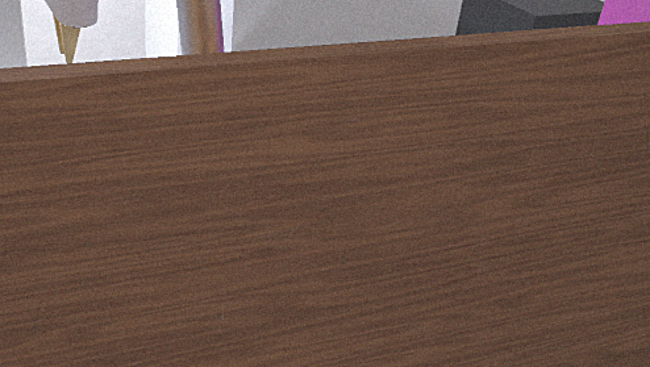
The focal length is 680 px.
In camera coordinates, the point at (x=149, y=8) has a depth of 268.3 centimeters.
From the point at (x=225, y=205) to the point at (x=584, y=262) it is 36.4 centimeters.
Looking at the point at (x=584, y=262) and the point at (x=63, y=46), what sits nearer the lens is the point at (x=584, y=262).
Going straight from the point at (x=63, y=46) to the point at (x=149, y=8) covers 190.9 centimeters.
The vector from the point at (x=94, y=0) to the point at (x=325, y=147) has a length of 50.4 centimeters.
